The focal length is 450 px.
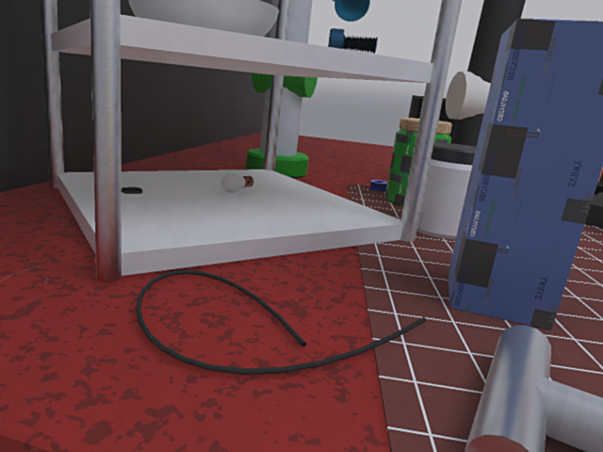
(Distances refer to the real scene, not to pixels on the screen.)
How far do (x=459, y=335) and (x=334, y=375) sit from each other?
0.103 metres

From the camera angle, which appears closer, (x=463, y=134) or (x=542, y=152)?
(x=542, y=152)

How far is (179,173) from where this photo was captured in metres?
0.616

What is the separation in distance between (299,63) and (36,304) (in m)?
0.259

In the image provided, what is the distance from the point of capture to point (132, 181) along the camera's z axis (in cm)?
54.3

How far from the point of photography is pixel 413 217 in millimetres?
485

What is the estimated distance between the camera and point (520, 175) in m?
0.310

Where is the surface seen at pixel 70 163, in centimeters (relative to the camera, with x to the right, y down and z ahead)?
(-32.5, -8.8, 61.2)

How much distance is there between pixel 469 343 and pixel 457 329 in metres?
0.017

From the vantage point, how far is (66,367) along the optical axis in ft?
0.730

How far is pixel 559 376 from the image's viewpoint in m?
0.274

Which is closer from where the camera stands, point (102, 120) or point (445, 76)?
point (102, 120)

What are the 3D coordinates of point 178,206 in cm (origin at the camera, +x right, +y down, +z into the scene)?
(-12.7, -2.0, 45.8)

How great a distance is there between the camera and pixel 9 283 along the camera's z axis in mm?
298

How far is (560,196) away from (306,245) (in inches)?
7.96

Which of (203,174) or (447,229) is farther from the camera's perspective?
(203,174)

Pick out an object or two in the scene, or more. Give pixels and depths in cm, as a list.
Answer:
- bolt (351, 42): 44.6 cm
- bulb (236, 182): 52.9 cm

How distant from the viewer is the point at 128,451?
0.179 meters
